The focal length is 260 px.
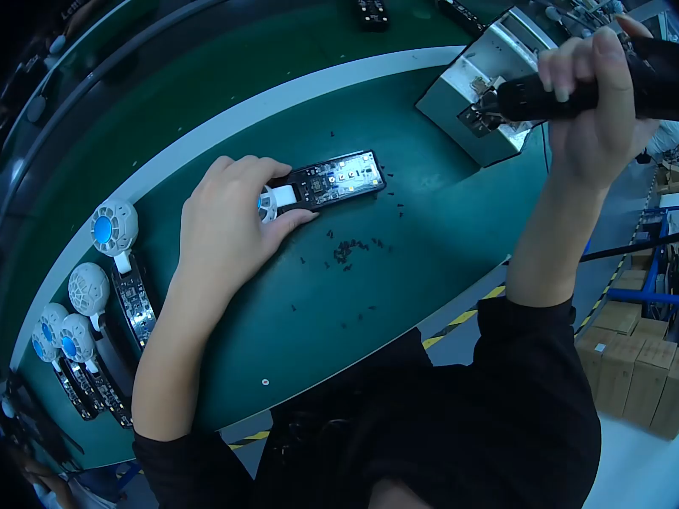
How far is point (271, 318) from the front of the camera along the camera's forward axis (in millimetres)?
271

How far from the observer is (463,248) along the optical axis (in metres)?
0.30

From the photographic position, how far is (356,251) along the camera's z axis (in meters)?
0.28

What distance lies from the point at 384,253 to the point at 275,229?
0.419 ft

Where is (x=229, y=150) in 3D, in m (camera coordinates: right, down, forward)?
(-0.130, -0.121, 0.267)

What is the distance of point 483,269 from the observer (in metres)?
0.30

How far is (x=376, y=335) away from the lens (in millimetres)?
283

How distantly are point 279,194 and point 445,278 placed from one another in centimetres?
21.0

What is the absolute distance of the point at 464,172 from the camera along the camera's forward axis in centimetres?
29.7

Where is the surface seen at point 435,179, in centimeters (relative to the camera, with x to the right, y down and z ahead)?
(11.5, -9.2, 29.3)

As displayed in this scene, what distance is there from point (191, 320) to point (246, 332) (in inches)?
4.15

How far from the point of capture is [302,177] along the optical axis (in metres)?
0.25

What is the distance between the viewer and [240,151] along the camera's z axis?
0.886ft

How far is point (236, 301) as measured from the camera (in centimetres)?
26.5

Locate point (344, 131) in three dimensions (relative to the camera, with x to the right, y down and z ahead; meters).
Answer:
(0.003, -0.142, 0.277)
